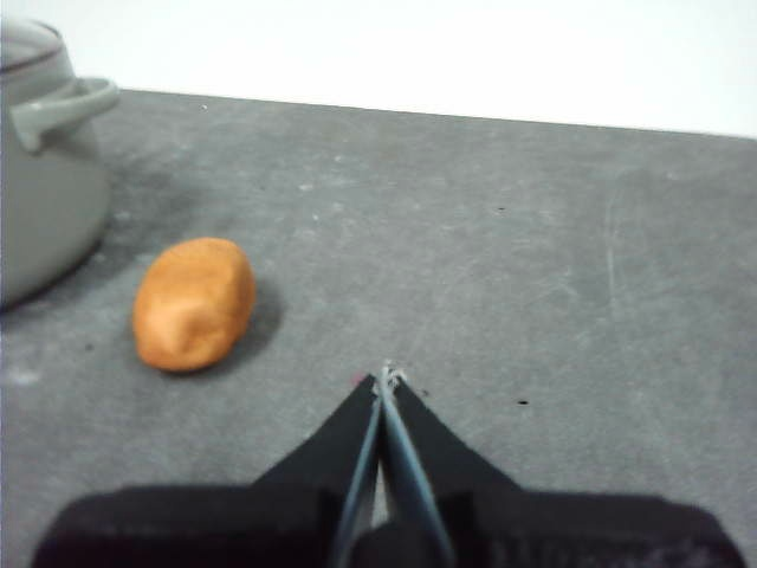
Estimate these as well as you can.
Q1. If one arm comes in from the left edge of the photo and another from the right, which arm is nearer to the lid, right or left?
A1. left

Q2. If this image were displayed mirrored, would the lid show up on the left or right half?
A2. right

Q3. Someone directly in front of the camera, looking back at it, wants to face the pot located at <56, 194>. Should they turn right or left?
A3. right

Q4. Starting from the centre of the picture, which direction leads toward the pot located at <56, 194>, right or left?
A4. left

